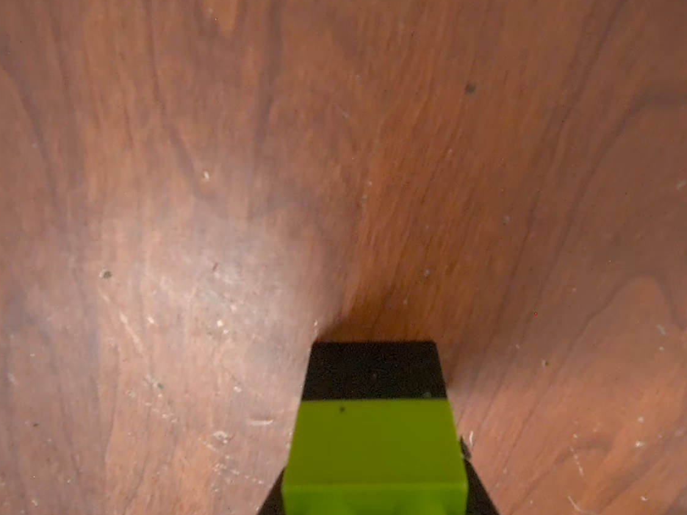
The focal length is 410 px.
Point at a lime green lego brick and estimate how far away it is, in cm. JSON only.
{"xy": [374, 478], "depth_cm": 6.8}
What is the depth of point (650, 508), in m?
0.121
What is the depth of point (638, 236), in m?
0.086
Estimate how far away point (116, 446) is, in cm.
10.9
